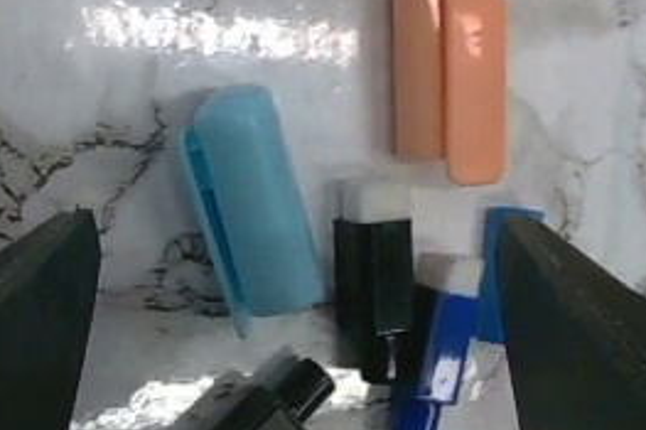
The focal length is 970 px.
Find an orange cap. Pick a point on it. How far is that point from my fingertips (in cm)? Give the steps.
Where the fingertips would meet: pixel (296, 239), depth ~ 14.9 cm
Orange cap: pixel (448, 8), depth ~ 19.3 cm
Forward = object depth - fingertip depth = 19.3 - 14.9 = 4.4 cm
Right of the fingertips ~ 2.8 cm
Down from the fingertips ~ -4.1 cm
Total distance = sqrt(forward**2 + right**2 + down**2) = sqrt(4.4**2 + 2.8**2 + (-4.1)**2) = 6.6 cm
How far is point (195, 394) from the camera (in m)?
0.184
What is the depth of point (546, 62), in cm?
22.6
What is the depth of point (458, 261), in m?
0.201
